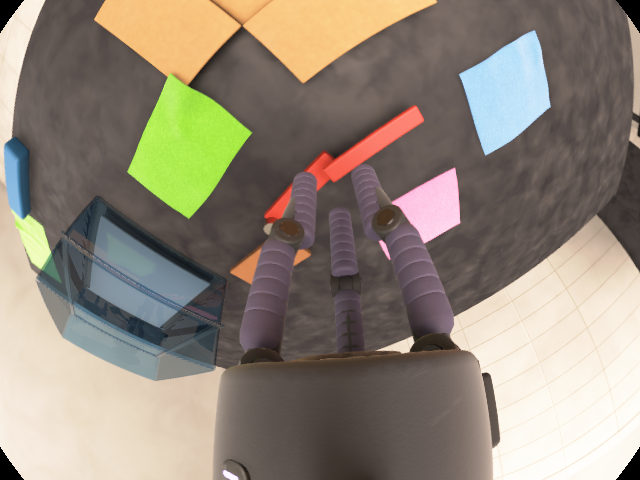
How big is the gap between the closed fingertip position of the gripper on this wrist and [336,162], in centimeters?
6.3

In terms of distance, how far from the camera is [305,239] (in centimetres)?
9.8

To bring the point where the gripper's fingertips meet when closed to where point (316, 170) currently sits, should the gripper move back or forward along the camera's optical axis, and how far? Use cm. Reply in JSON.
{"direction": "forward", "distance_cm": 6.6}

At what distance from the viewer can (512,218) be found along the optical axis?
269mm

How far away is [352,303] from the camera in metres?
0.110

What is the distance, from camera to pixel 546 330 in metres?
0.586

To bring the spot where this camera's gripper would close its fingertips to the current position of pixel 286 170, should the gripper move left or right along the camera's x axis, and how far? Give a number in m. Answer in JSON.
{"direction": "left", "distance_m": 0.040}

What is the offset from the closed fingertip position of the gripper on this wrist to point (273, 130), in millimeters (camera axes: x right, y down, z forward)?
(-48, -69, 44)

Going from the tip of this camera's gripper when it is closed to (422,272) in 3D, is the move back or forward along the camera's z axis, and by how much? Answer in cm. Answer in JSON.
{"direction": "back", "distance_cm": 6.2}

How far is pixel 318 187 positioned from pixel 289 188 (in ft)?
0.087

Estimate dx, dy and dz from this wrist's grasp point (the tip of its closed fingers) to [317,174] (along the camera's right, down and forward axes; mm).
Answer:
(-12, -36, 69)

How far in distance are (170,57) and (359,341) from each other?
0.222 meters

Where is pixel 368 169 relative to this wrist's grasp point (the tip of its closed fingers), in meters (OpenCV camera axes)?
(0.016, -0.016, -0.011)

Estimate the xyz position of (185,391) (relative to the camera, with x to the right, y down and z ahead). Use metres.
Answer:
(-1.148, 1.293, 1.424)

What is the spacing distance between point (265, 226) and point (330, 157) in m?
0.091

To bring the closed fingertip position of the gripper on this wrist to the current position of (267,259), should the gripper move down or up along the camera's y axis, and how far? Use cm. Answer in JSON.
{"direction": "down", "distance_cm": 2.8}

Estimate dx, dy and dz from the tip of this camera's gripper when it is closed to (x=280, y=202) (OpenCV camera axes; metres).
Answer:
(-0.047, -0.014, 0.086)

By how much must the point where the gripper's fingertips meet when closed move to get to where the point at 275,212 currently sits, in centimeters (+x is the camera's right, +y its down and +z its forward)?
(-5.3, -0.6, 9.4)

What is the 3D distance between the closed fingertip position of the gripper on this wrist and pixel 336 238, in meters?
0.020

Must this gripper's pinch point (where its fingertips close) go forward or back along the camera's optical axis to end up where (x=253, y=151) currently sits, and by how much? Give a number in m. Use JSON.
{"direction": "forward", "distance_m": 0.055}
